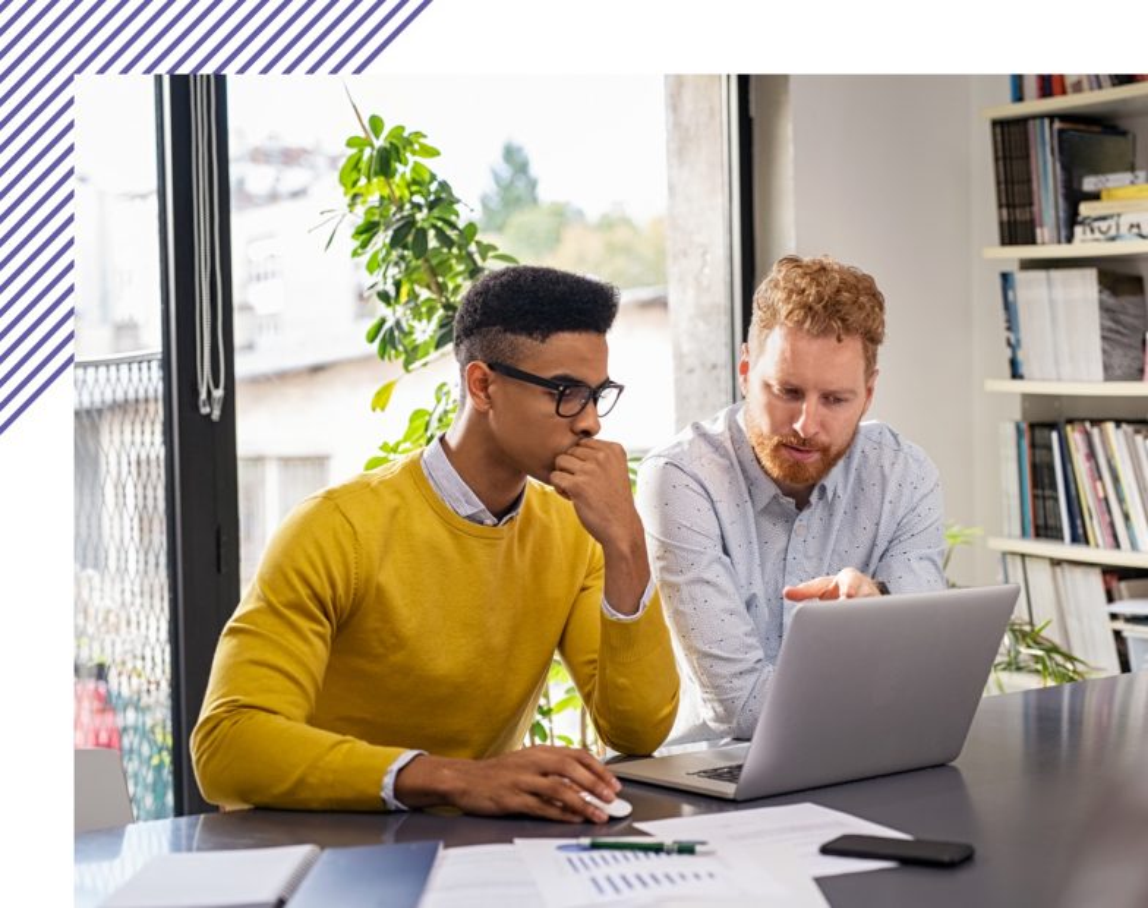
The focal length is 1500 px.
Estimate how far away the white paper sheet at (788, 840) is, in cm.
143.7
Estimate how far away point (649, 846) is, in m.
1.359
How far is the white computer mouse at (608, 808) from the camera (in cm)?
147.7
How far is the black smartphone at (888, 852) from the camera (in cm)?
134.4
